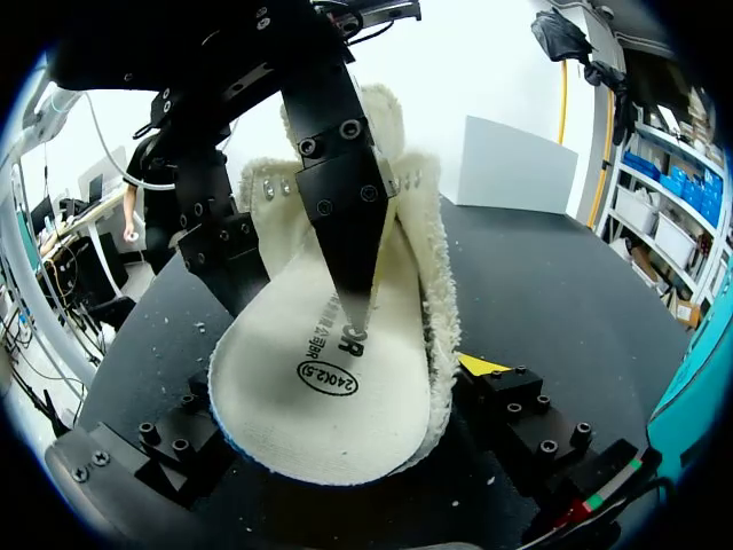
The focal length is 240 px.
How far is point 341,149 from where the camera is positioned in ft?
0.20

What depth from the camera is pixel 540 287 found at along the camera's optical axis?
185 millimetres

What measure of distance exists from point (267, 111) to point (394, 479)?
1.63 meters

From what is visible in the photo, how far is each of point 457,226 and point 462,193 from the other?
0.09 meters

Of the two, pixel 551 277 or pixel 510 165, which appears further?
pixel 510 165

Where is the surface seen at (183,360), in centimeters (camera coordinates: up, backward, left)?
(-5.6, -11.3, 11.8)

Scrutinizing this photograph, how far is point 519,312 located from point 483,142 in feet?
0.86

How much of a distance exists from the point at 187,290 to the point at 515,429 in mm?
236

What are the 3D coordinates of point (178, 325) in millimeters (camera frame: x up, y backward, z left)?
(-40, -135, 142)

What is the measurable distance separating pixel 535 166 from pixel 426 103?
129.5 cm

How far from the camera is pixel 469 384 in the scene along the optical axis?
0.08 m

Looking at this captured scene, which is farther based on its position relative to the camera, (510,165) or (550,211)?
(550,211)

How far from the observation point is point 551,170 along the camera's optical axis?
320 millimetres

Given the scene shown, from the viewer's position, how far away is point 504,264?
8.42 inches

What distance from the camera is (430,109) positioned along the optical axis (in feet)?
4.17

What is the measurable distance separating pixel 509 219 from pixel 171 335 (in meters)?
0.42

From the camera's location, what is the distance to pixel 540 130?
4.179 feet

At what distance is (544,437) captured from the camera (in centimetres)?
4.0

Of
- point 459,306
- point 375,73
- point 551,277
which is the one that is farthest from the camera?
point 375,73

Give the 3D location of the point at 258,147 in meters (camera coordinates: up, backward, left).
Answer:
(0.796, -1.281, 0.705)

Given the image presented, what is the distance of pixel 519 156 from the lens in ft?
1.00

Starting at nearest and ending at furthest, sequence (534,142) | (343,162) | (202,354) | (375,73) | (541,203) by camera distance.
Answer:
(343,162) < (202,354) < (534,142) < (541,203) < (375,73)

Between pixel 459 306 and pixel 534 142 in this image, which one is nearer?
pixel 459 306
